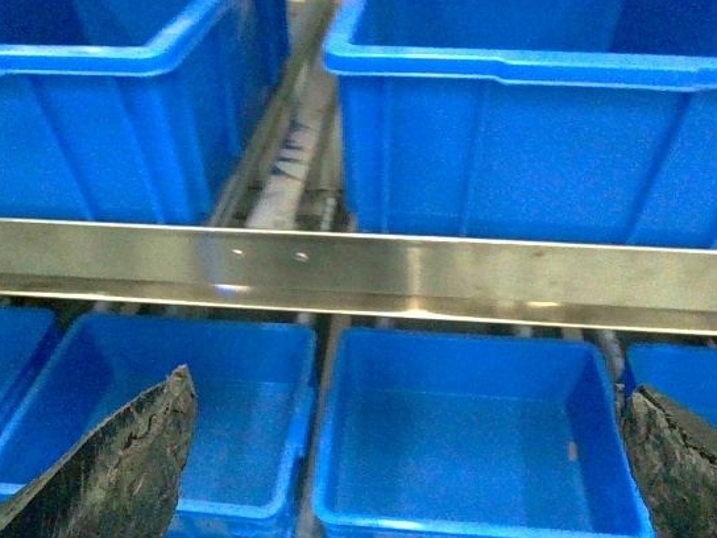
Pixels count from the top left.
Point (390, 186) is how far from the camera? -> 41.8 cm
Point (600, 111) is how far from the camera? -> 35.6 cm
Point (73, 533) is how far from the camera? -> 6.6 cm
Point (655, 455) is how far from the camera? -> 8.7 cm
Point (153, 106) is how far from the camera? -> 38.8 cm
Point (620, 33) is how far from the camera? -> 70.9 cm
